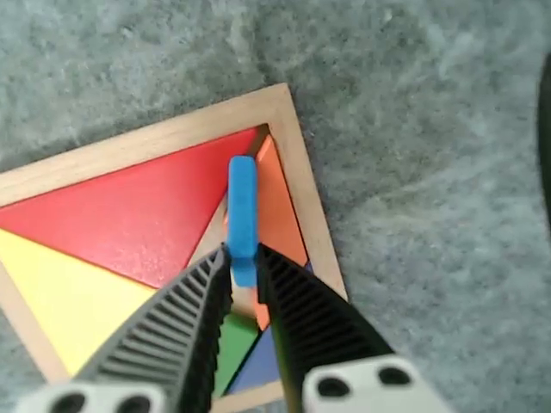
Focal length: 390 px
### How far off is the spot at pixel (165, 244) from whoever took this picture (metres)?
Roughly 0.140 m.

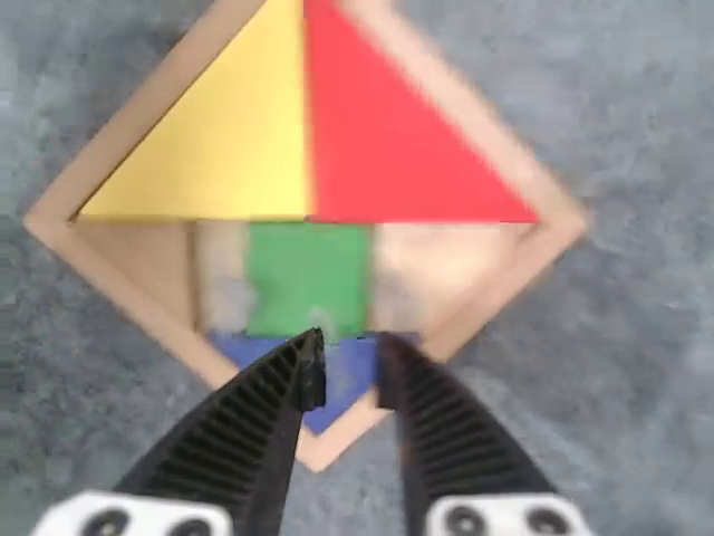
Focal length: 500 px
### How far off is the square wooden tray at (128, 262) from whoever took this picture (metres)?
Roughly 0.152 m.

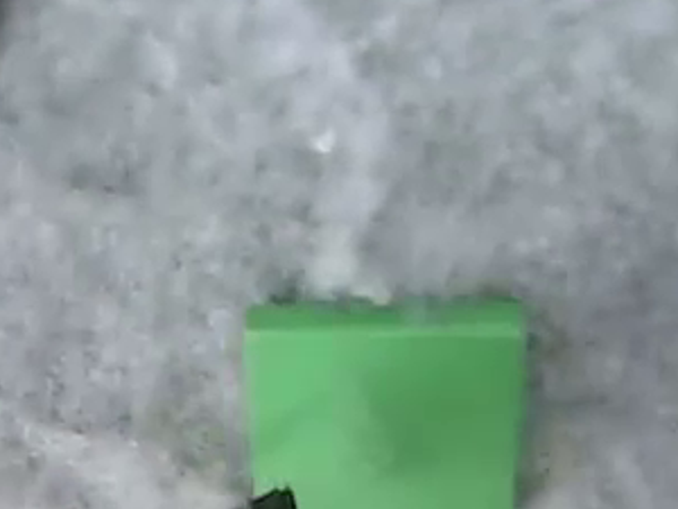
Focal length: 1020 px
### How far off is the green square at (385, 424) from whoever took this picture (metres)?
Roughly 0.134 m.

